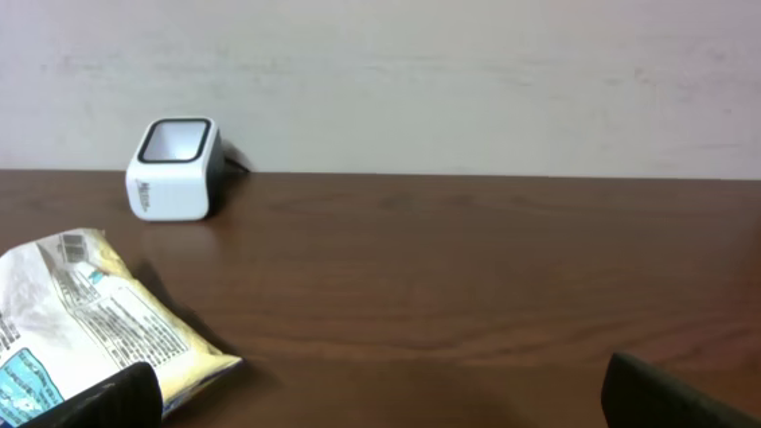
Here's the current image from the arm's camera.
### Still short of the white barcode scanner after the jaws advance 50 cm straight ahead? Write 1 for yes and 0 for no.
0

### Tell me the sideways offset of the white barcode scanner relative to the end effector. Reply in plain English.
Close to 21.4 cm to the left.

